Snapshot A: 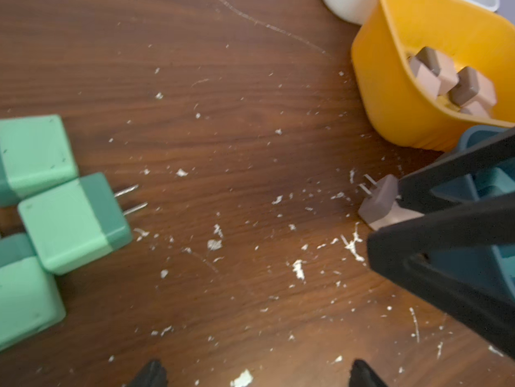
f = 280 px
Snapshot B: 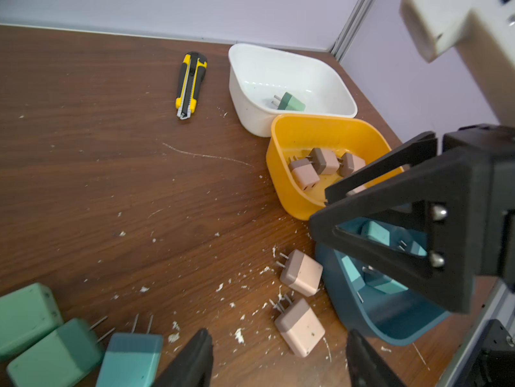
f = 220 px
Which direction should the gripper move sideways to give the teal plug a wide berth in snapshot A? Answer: Right.
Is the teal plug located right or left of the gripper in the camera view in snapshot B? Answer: Left.
